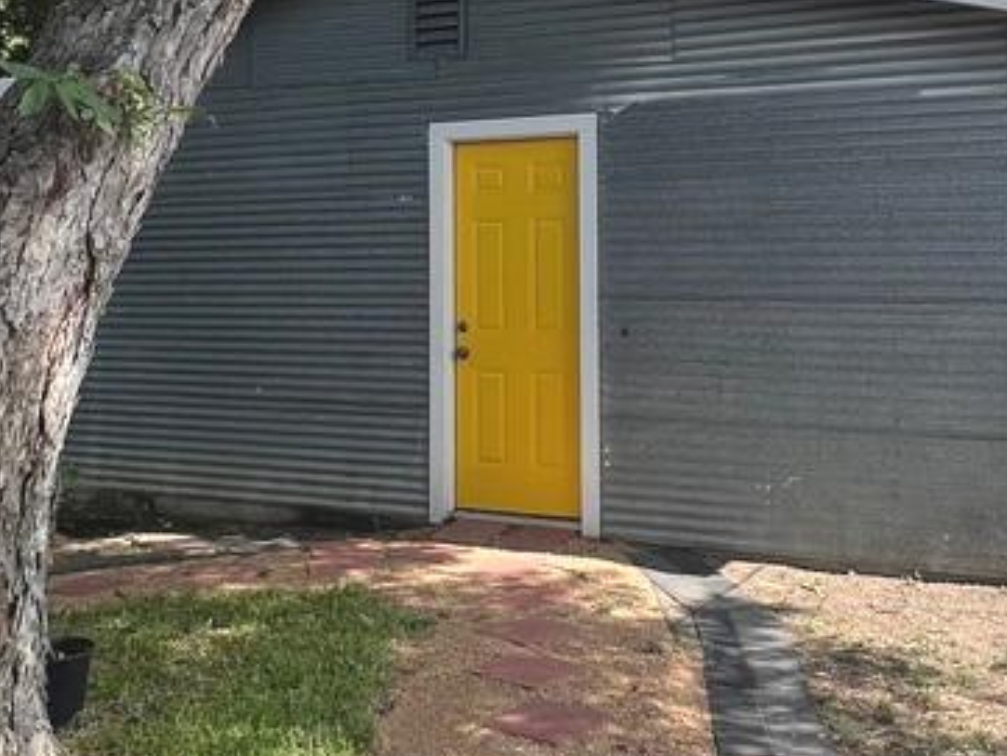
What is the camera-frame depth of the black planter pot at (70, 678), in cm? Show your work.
Opposite edges: (72, 634), (61, 733)
Physical span across the view ≈ 28.2 cm
Span in the image = √((72 - 61)² + (733 - 634)²) = 100 px
Focal length ≈ 1200 px
Distance from the camera = focal length · physical span / span in the image = 1200 · 28.2 / 100 = 338.4 cm
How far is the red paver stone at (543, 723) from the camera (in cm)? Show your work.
Opposite edges: (497, 719), (603, 726)
Physical span across the view ≈ 33.6 cm
Span in the image = √((603 - 497)² + (726 - 719)²) = 106 px
Distance from the camera = focal length · physical span / span in the image = 1200 · 33.6 / 106 = 380.4 cm
